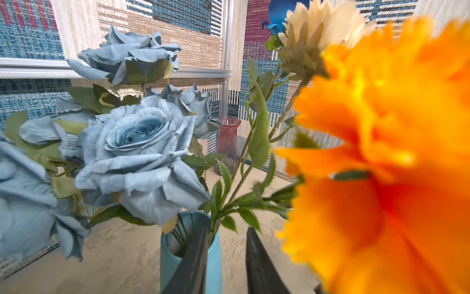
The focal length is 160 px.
<question>Hit the bright blue rose near x=134, y=140 from its right side, as seen in the image: would it move toward the picture's middle?</question>
<answer>no</answer>
<question>If a loop walks image rows from top to bottom, which of the bright blue rose near x=134, y=140 or the blue vase does it hit first?</question>
<answer>the bright blue rose</answer>
<question>Sorting the blue vase and the bright blue rose near x=134, y=140 by pixel row counted from the top, largest first, which ends up first in the list: the blue vase or the bright blue rose near x=134, y=140?</question>
<answer>the blue vase</answer>
<question>Suppose a lens blur is added that grows stronger with distance from the camera. Which of the blue vase or the bright blue rose near x=134, y=140 would be less blurred?</question>
<answer>the bright blue rose</answer>
